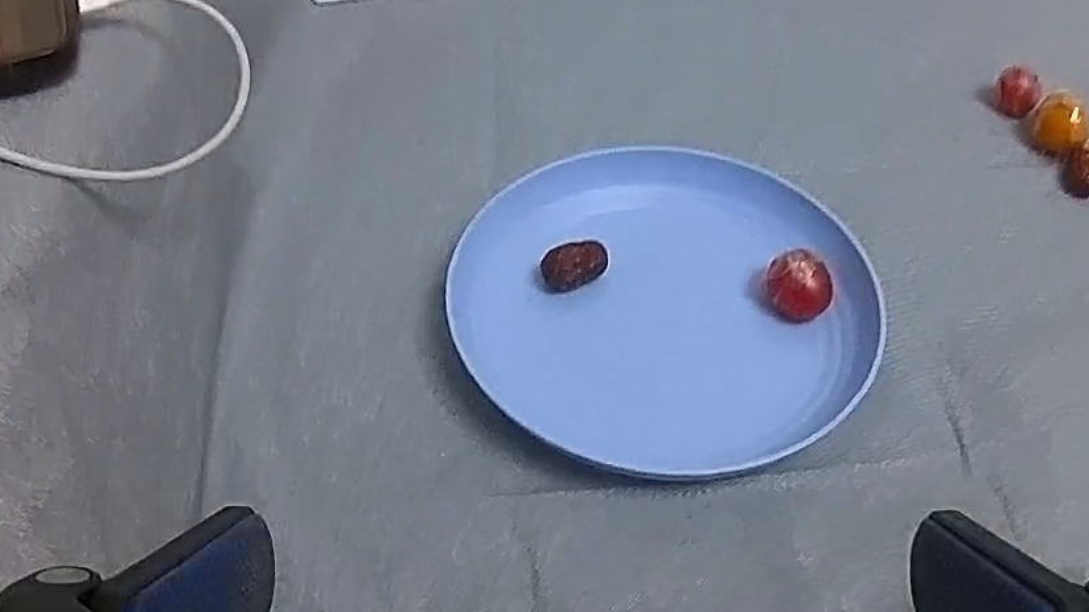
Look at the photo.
Query: Suppose a robot drags the phone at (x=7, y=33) a little to the left. Relative to the image, is that away from the centre or toward the centre?
Result: away from the centre
Query: Counting objects from the left edge of the photo, would the red fruit at (x=800, y=284) be counted before the dark wrinkled date?
Result: no
Query: Sorting detections by x descending, would the red fruit at (x=800, y=284) come after or before an object sitting exactly at the image centre?
Result: before
Query: If this photo were mirrored horizontally, would the dark wrinkled date appear to the right or left of the phone?
Result: left
